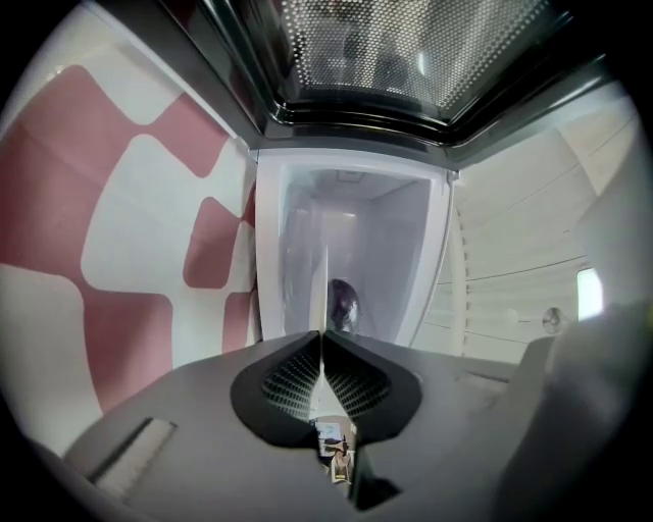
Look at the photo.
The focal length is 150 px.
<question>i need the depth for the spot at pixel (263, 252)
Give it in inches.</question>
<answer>7.3</answer>
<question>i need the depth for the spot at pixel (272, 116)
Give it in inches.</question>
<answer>3.8</answer>
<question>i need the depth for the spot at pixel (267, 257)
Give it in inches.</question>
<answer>7.4</answer>
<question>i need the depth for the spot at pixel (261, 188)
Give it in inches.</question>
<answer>6.5</answer>
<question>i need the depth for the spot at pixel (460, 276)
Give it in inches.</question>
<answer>68.2</answer>
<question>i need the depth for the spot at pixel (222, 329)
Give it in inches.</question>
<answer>5.7</answer>
